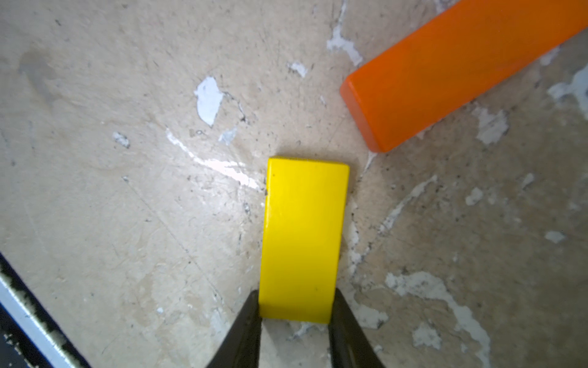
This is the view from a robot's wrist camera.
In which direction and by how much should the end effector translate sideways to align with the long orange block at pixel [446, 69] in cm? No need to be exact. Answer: 5 cm to the right
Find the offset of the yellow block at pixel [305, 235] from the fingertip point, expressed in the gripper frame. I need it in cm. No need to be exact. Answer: 0 cm to the right / 3 cm up / 0 cm forward
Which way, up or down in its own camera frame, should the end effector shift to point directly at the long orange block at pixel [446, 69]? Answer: up
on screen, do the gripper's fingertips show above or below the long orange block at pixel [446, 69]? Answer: below
